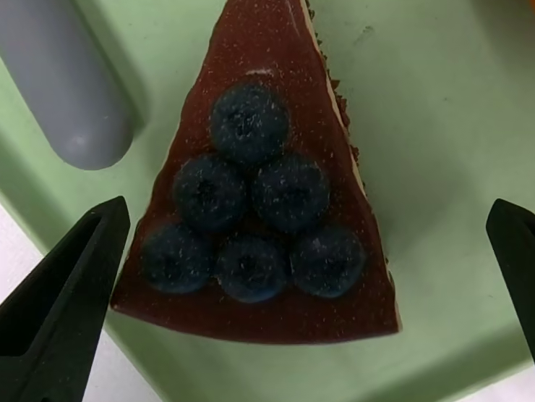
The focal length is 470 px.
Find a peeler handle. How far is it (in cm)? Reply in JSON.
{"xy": [52, 67], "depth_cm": 12.3}
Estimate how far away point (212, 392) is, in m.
0.167
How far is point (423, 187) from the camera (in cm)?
14.3
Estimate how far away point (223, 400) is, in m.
0.168
